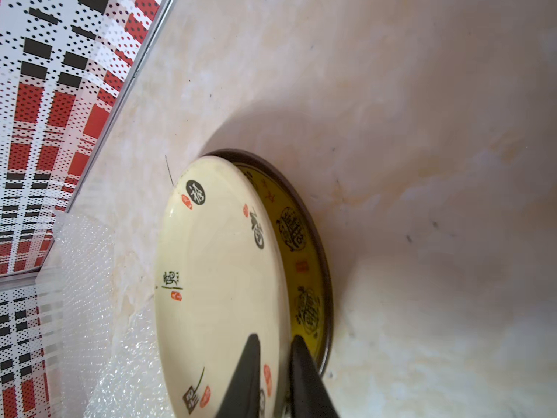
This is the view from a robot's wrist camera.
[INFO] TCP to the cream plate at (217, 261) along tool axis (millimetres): 71
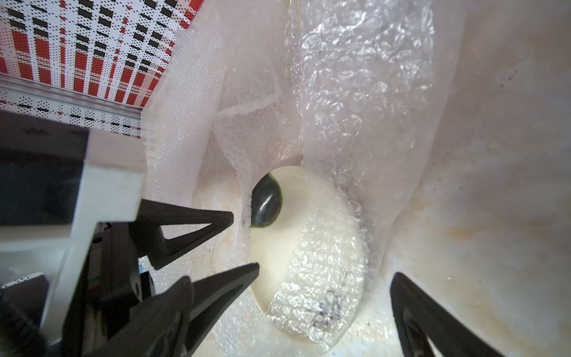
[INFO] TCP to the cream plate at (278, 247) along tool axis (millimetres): 104
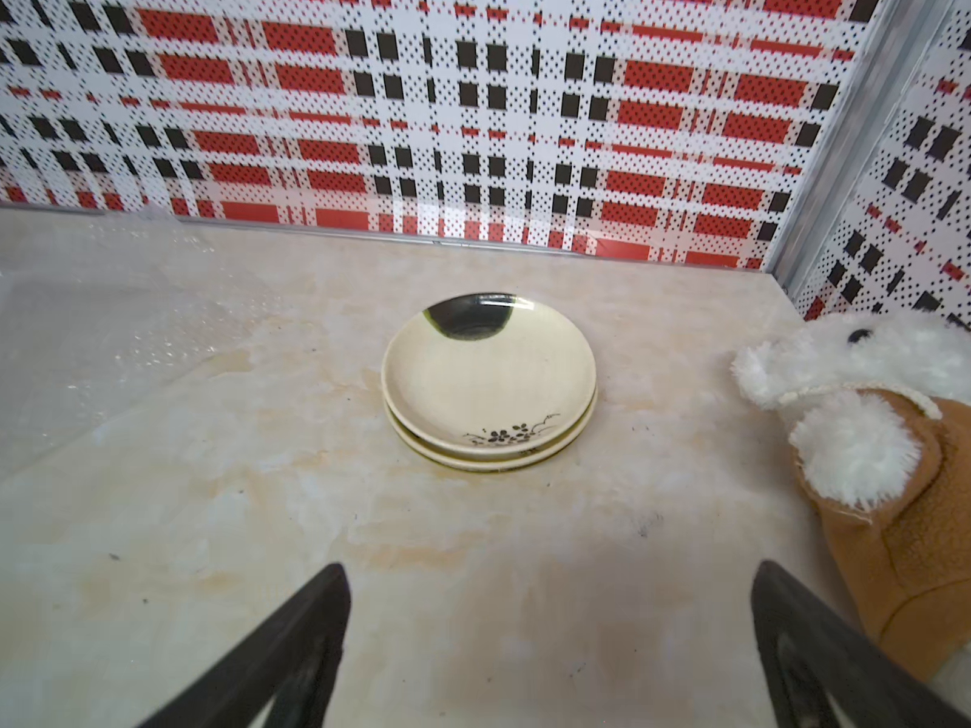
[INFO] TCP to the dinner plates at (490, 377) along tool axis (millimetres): 217
